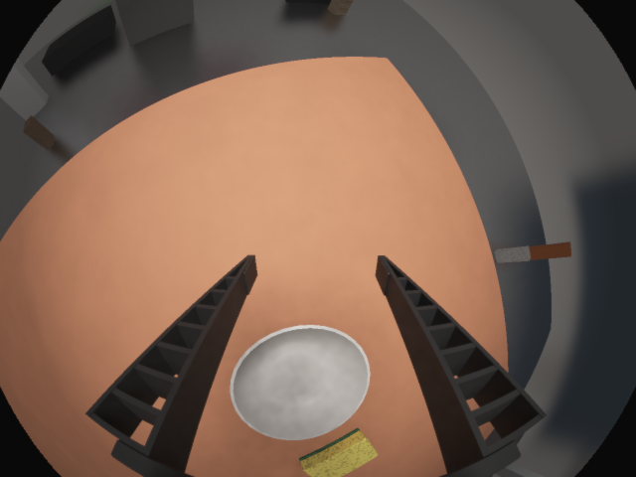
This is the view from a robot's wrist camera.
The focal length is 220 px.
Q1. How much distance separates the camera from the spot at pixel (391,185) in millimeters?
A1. ~278 millimeters

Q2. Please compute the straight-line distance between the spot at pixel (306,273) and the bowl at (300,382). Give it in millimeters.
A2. ~126 millimeters

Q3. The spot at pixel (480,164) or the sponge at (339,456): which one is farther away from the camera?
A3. the spot at pixel (480,164)

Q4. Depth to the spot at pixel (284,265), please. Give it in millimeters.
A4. ~224 millimeters

